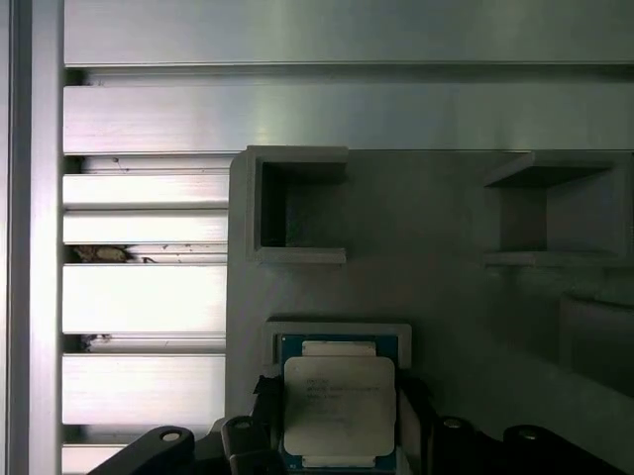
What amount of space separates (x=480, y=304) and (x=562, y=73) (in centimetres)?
11.0

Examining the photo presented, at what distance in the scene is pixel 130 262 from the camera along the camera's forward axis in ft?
0.575

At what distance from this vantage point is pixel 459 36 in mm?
172

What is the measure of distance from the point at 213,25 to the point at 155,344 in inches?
5.70

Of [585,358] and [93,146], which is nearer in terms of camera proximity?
[585,358]

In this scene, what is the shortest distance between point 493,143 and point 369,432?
131 millimetres

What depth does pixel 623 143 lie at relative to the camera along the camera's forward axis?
0.560 ft

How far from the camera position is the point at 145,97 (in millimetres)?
173

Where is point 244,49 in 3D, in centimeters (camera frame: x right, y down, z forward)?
(-3.2, -8.6, 17.3)

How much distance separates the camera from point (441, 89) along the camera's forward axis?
17.2 centimetres

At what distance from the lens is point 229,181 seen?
16.8 cm

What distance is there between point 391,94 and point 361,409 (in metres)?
0.131

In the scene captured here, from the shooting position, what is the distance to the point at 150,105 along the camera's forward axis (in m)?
0.173

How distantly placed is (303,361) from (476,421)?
82 millimetres

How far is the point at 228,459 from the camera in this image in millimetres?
94

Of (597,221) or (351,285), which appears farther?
(351,285)

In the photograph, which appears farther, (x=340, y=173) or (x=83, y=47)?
(x=83, y=47)

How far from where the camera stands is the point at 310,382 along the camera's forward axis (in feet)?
0.476

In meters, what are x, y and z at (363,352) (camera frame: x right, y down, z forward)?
(0.017, 0.042, 0.148)

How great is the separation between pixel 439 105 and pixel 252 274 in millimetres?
110

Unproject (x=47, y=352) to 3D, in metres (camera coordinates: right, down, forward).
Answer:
(-0.120, 0.049, 0.172)
